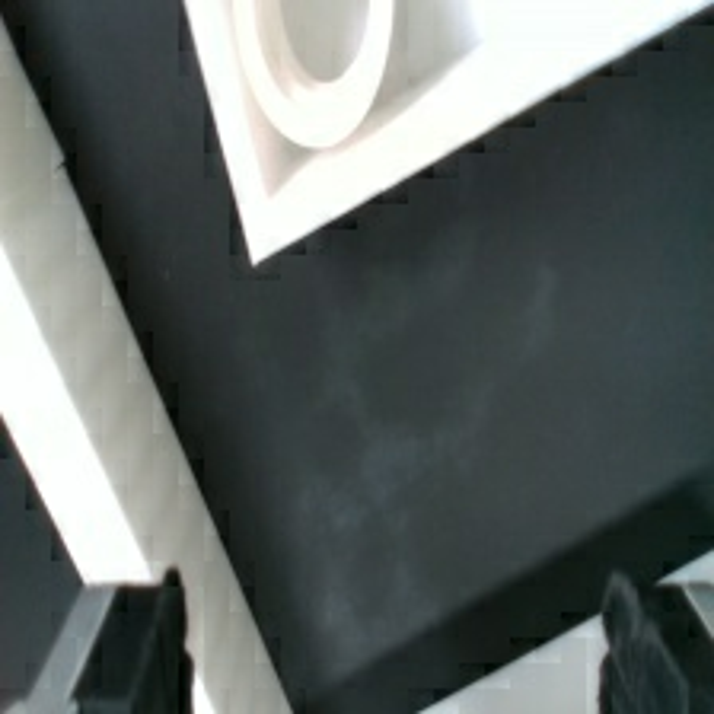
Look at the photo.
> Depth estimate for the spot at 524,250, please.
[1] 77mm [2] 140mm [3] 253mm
2
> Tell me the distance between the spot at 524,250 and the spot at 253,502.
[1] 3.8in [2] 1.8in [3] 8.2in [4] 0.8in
1
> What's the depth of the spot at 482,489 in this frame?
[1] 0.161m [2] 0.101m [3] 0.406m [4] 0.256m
1
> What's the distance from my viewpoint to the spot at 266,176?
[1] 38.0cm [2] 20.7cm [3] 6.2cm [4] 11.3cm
4
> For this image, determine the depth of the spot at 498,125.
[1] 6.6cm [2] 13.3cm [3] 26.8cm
2
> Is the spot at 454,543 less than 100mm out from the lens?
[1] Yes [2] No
2
